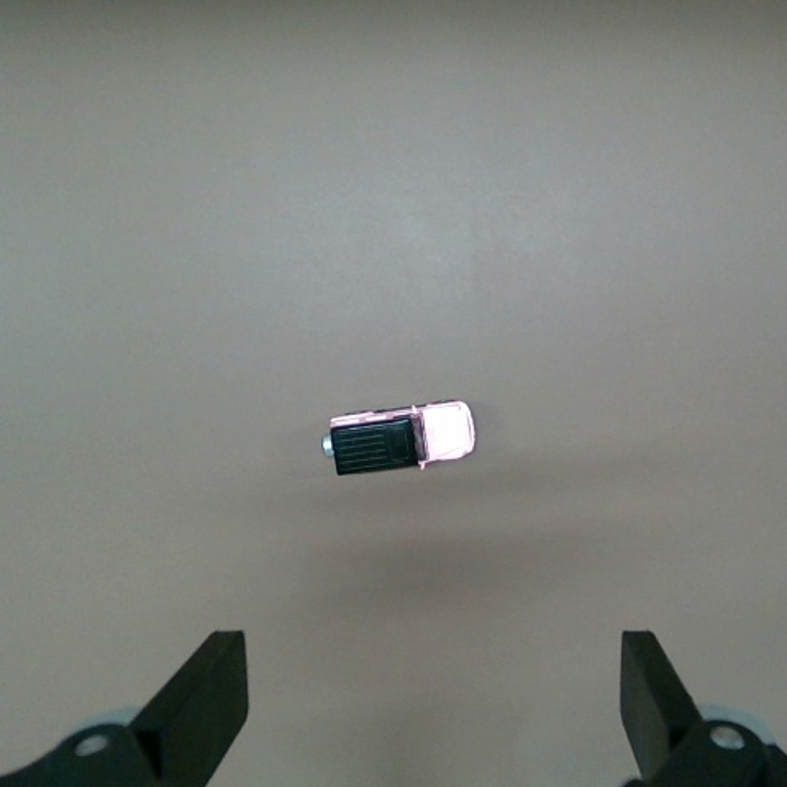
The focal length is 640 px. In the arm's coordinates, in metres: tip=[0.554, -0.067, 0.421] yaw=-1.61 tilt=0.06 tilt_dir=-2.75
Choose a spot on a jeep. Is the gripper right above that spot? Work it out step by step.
Jeep: at (404, 440)
Going straight down, the gripper lands at: (453, 408)
Gap right in the image: about -0.042 m
Gap up in the image: about -0.023 m
Image right, in the arm's axes = (cos(yaw), sin(yaw)) = (cos(-1.61), sin(-1.61)) = (-0.039, -0.999)
Image up, in the arm's axes = (-sin(yaw), cos(yaw)) = (0.999, -0.039)
Move = gap right * image right + gap up * image up = -0.042 * (-0.039, -0.999) + (-0.023) * (0.999, -0.039) = (-0.021, 0.043) m
Target = tip + move = (0.554, -0.067) + (-0.021, 0.043) = (0.533, -0.024) m
Length of the move = sqrt((-0.021)^2 + 0.043^2) = 0.048 m
Lined up (within 0.02 m)? 0.048 >= 0.02, so no
